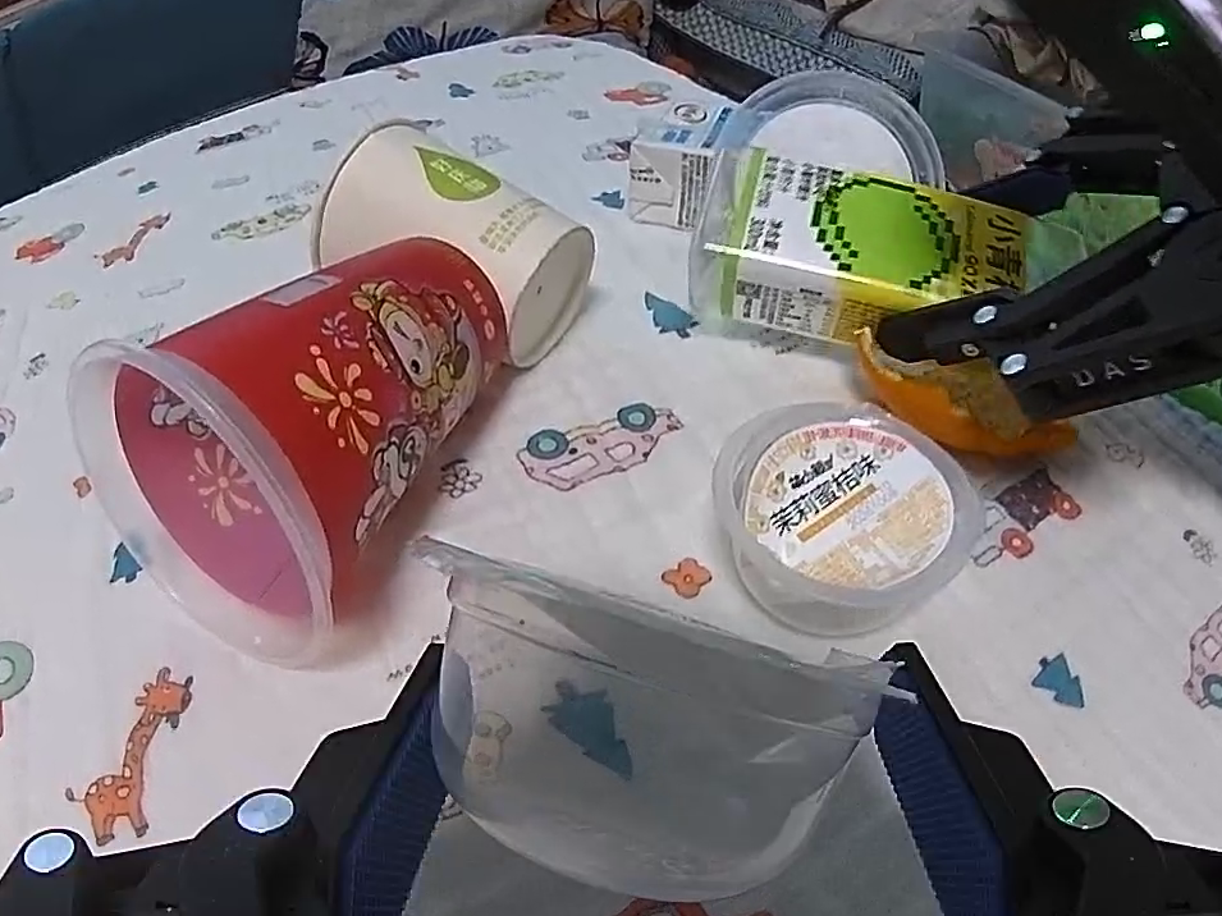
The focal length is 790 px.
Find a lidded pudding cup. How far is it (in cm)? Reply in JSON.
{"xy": [840, 513], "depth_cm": 20.6}
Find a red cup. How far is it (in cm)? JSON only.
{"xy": [282, 420], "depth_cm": 15.1}
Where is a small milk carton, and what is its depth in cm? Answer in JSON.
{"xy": [668, 175], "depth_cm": 33.1}
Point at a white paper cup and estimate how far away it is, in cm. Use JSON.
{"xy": [465, 227], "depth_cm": 23.7}
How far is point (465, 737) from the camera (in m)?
0.098
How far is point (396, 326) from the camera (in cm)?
19.1
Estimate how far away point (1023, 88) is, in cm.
74.6
